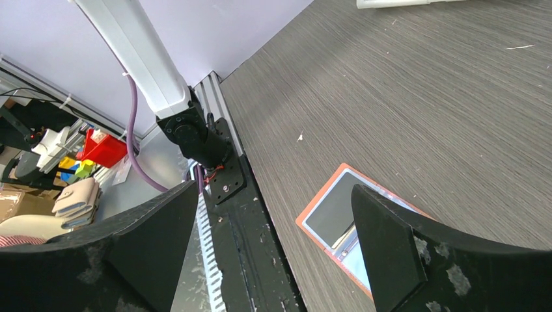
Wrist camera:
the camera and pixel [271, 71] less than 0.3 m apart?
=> no
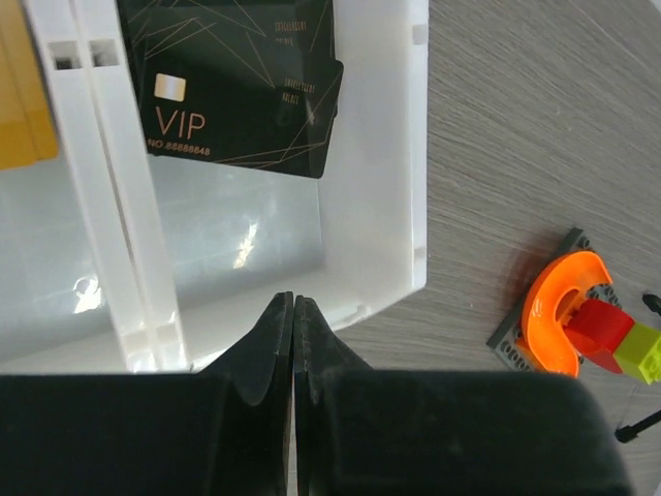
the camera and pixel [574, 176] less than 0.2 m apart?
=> no
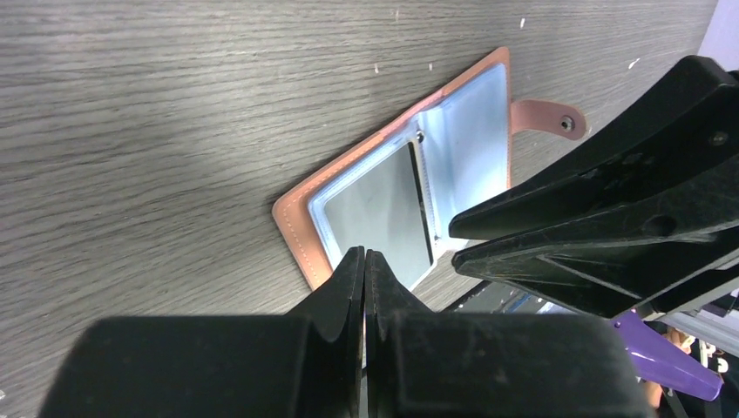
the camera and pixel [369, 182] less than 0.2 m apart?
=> yes
